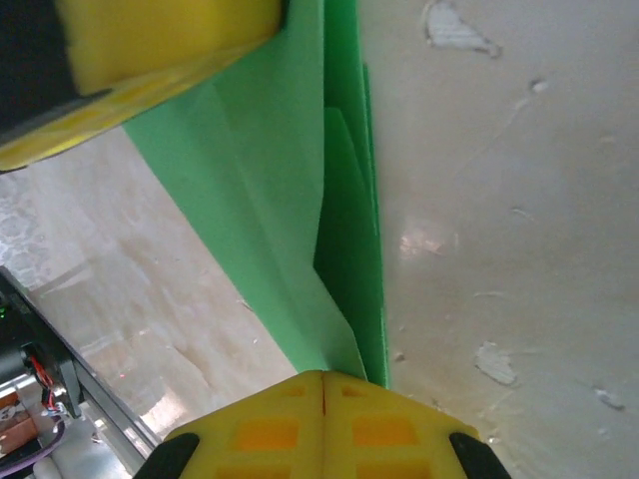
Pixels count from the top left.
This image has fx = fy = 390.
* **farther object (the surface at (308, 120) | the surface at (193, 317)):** the surface at (193, 317)
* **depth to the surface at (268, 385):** 12.1cm
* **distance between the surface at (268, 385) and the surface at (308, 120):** 8.3cm
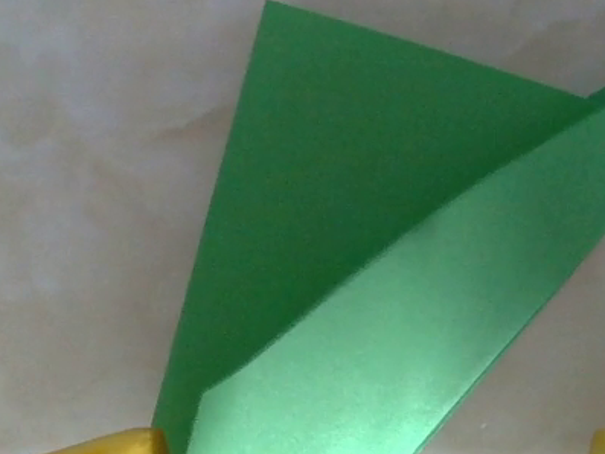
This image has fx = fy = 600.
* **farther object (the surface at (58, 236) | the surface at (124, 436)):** the surface at (58, 236)
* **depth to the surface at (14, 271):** 12.4cm
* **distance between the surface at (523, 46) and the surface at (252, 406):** 8.0cm
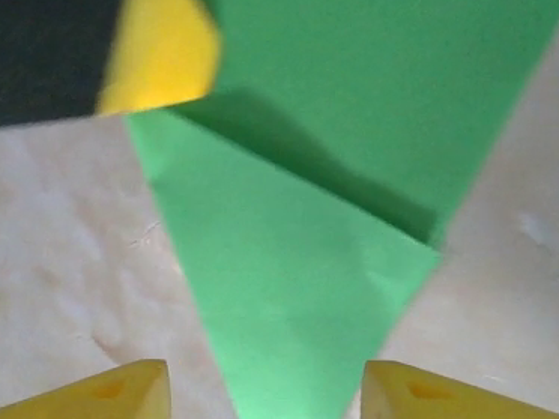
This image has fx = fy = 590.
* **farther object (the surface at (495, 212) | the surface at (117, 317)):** the surface at (117, 317)
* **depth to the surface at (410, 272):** 16.8cm
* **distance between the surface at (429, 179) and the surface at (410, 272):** 2.7cm
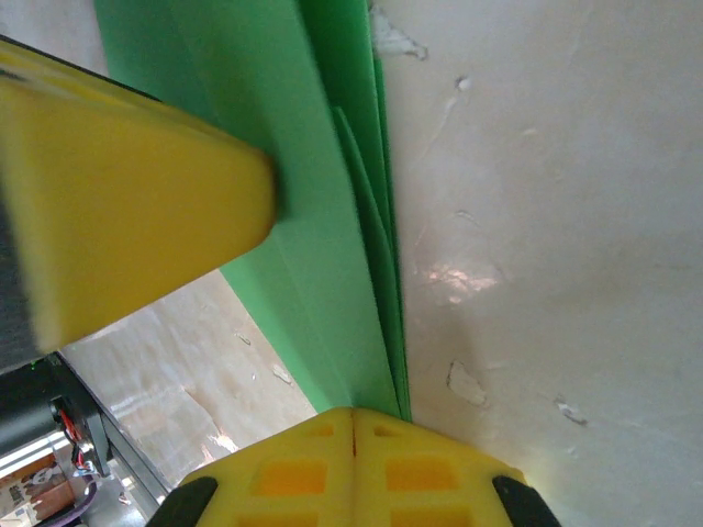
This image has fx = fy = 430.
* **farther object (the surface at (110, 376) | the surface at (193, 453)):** the surface at (110, 376)
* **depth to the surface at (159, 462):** 22.9cm
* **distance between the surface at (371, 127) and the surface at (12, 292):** 5.3cm
